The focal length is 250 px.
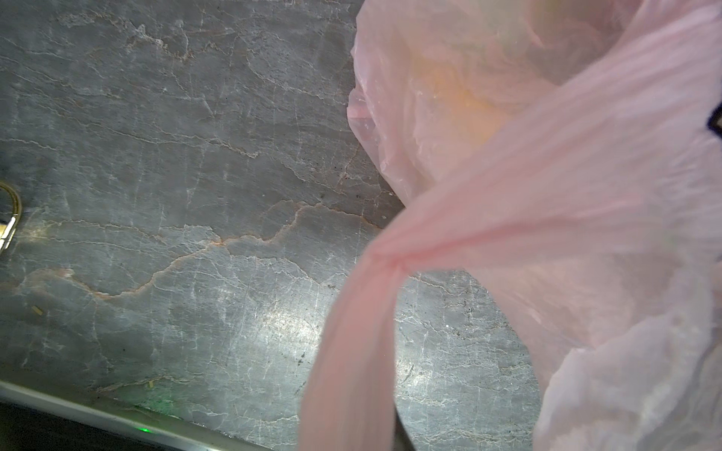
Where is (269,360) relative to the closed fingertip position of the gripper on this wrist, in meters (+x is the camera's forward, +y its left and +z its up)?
(0.099, 0.070, -0.053)

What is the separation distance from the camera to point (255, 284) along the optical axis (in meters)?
0.19

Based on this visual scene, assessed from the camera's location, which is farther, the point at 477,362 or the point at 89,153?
the point at 477,362

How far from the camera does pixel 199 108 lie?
18.6 centimetres

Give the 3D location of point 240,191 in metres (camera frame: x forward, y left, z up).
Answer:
(0.191, 0.090, 0.018)

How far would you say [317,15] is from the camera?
0.20 meters

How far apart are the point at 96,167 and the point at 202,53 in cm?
10.6

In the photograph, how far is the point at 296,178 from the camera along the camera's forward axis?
0.20 m

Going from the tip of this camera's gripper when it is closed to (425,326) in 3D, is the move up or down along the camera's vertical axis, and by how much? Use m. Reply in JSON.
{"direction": "down", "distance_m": 0.037}

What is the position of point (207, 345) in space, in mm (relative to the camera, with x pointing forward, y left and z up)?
(186, 113, -89)

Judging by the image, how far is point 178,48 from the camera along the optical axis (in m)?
0.18

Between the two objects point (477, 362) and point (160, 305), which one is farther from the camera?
point (477, 362)

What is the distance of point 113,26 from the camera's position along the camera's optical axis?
17.6cm

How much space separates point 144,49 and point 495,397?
1.264 feet

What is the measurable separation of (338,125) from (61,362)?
24.8cm

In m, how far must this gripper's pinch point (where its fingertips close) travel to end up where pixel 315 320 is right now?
0.11

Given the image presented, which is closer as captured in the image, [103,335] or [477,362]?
[103,335]

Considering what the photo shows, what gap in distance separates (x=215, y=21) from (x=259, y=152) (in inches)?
3.75

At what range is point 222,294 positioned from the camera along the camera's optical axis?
0.618ft

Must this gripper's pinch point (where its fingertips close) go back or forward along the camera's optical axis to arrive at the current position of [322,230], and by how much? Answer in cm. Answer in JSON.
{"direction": "forward", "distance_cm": 10.6}

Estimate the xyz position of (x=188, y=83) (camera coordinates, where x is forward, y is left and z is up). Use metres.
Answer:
(0.185, 0.126, 0.091)

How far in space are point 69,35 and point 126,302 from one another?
0.577 feet

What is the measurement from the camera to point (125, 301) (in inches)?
6.98

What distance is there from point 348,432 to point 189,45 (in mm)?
240

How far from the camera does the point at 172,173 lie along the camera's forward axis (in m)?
0.18
